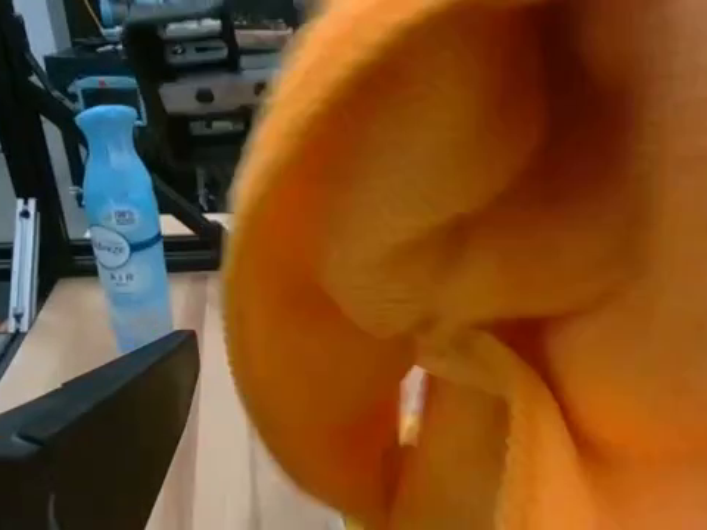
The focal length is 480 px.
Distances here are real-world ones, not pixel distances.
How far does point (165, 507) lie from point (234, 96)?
29.9 centimetres

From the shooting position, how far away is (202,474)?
0.358m

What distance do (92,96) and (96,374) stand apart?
8.207ft

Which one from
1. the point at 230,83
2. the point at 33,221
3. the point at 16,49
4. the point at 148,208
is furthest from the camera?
the point at 33,221

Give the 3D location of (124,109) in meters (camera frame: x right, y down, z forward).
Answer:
(-0.177, -0.120, 0.361)

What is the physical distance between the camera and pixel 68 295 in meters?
0.550

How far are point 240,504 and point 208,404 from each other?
0.349 ft

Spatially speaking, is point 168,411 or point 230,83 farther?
point 230,83

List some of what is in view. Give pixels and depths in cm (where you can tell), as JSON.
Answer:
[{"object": "blue spray bottle", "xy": [122, 234], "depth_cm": 39.1}, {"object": "towel", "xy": [522, 265]}]

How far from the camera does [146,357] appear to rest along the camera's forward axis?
86 mm

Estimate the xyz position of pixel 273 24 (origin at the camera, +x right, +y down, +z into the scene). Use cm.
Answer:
(-2.7, -8.2, 16.1)

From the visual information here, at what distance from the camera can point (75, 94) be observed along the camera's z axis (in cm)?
212.1

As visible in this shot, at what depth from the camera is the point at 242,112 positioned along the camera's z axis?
0.173 metres

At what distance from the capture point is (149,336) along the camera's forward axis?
448 millimetres

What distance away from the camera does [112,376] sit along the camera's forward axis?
0.252 ft

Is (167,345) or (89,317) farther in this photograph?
(89,317)

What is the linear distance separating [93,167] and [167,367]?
0.348 meters

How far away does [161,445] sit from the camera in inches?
3.41
